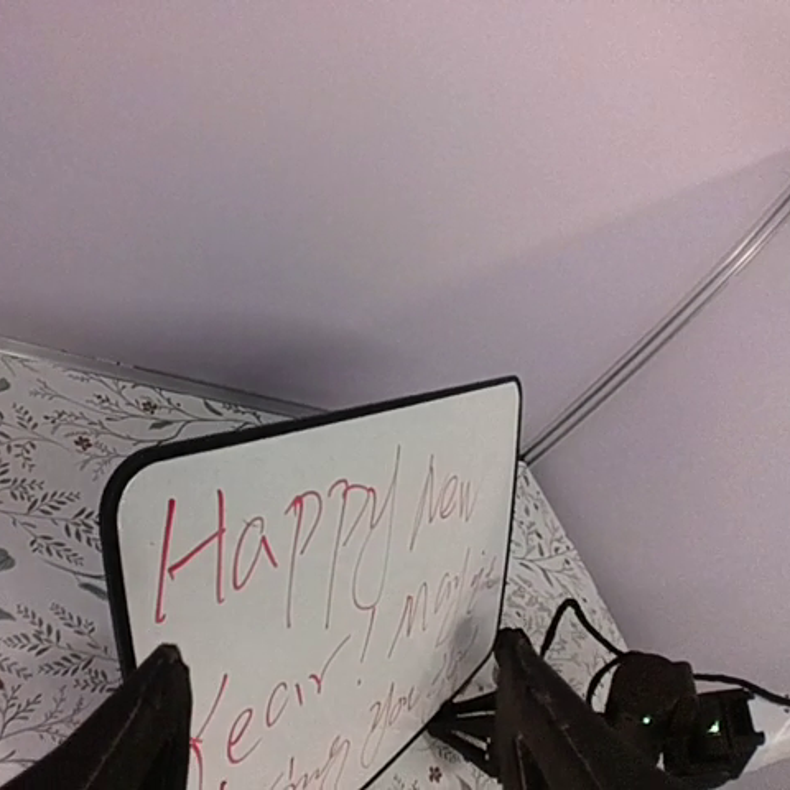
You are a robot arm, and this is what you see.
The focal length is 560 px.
Gripper needs to go left or right to reach the whiteboard located at (320, 558)? Use a full sentence. Answer: The whiteboard located at (320, 558) is positioned to the gripper's left.
Tell me whether the jaws would still fall short of the whiteboard located at (320, 558) once pushed 7 cm along their axis. Answer yes or no. Answer: yes
